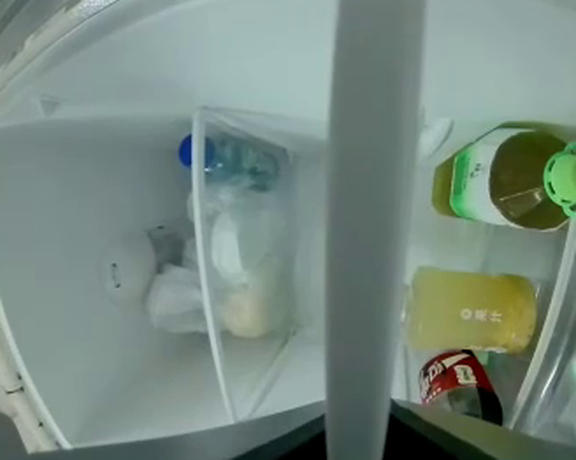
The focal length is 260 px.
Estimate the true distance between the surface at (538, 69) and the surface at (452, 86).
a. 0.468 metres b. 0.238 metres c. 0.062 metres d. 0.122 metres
c
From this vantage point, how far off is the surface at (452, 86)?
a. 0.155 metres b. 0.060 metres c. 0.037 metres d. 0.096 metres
a
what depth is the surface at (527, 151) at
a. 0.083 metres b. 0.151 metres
b
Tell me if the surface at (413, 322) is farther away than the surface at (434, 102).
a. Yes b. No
a
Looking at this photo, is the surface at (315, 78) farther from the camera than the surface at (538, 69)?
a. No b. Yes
b
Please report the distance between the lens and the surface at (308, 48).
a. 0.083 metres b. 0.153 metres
b
